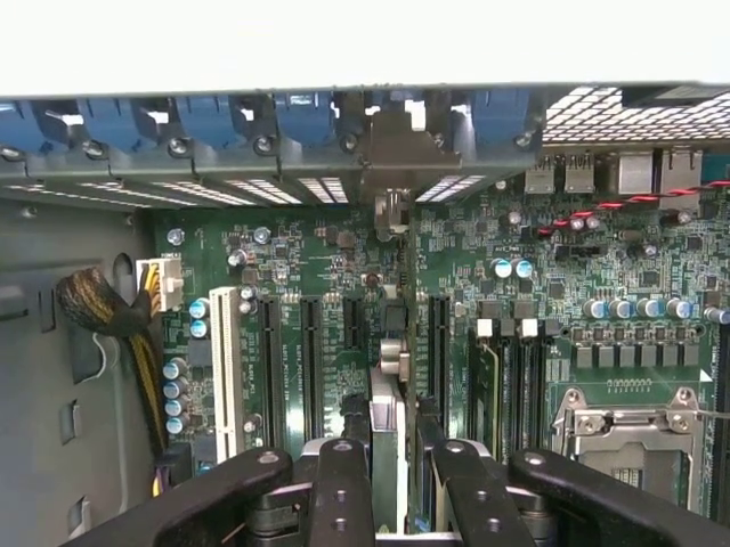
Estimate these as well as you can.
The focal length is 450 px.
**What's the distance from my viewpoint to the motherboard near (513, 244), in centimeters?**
21.4cm.

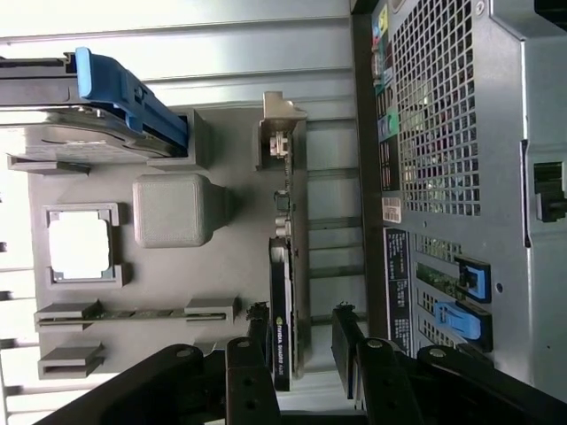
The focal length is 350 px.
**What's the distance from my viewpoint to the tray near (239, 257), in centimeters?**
27.7cm.

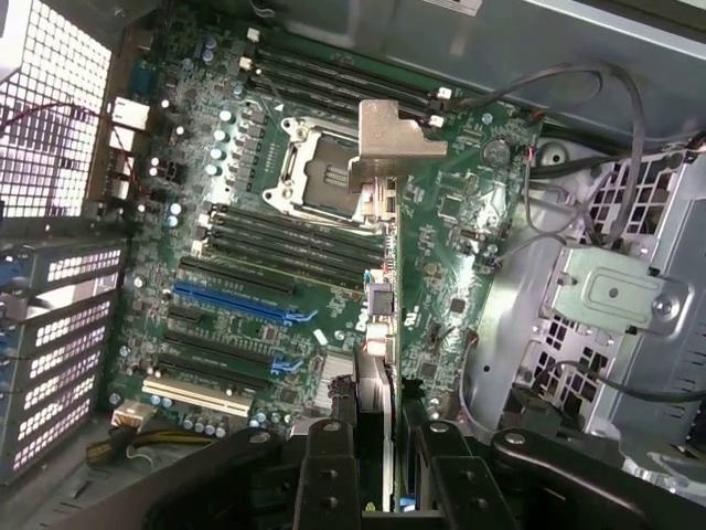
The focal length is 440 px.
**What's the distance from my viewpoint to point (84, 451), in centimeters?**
31.0cm.

